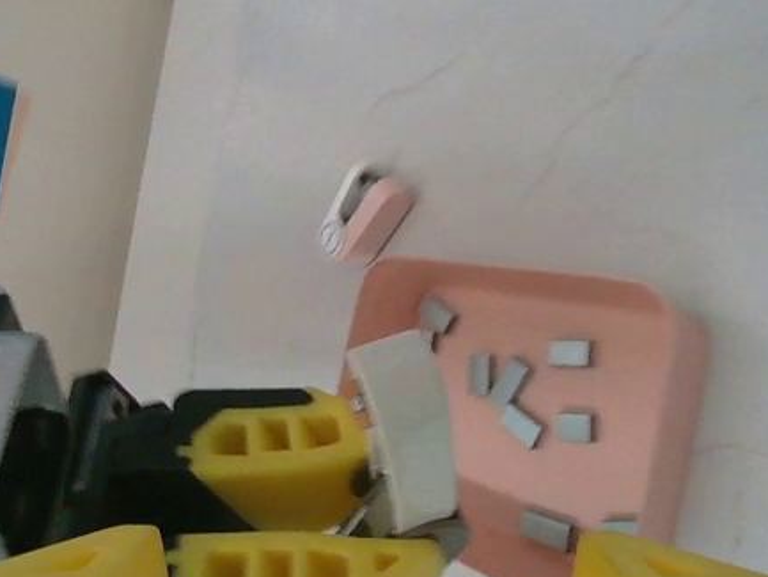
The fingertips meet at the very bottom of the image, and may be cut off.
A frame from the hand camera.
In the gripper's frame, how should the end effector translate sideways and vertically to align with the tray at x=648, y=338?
0.119m to the right and 0.071m down

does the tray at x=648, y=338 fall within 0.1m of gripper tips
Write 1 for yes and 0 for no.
0

